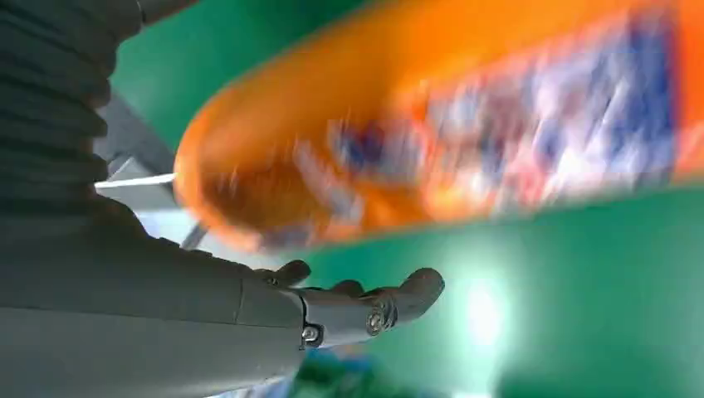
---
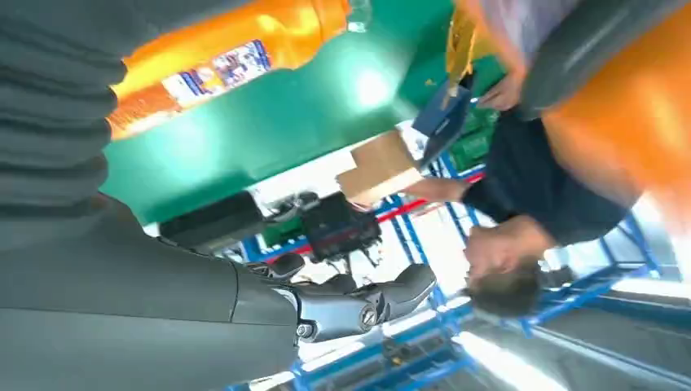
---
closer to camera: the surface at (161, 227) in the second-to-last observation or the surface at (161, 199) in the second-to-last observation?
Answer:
The surface at (161, 227) in the second-to-last observation
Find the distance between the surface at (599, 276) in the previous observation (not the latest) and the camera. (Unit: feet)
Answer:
0.8 feet
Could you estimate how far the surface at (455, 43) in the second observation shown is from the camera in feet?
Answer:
1.9 feet
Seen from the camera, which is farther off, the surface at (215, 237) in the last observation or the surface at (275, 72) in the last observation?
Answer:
The surface at (215, 237) in the last observation
